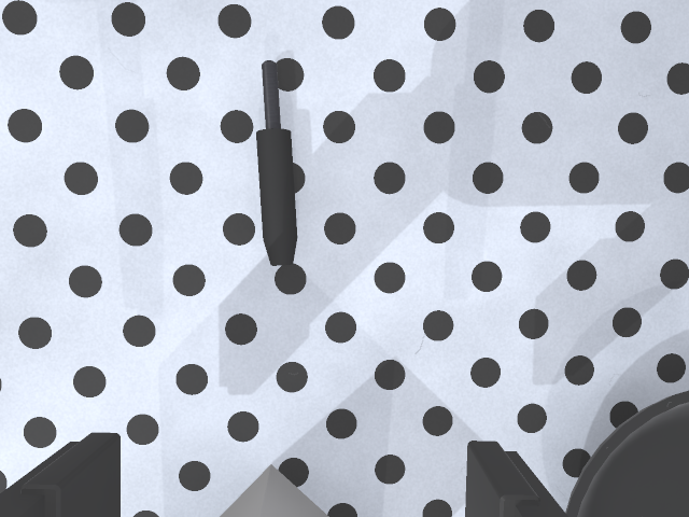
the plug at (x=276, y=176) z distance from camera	0.116 m.
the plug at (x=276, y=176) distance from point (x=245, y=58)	0.035 m.
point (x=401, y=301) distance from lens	0.129 m.
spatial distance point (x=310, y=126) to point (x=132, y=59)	0.050 m.
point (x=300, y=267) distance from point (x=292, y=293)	0.008 m.
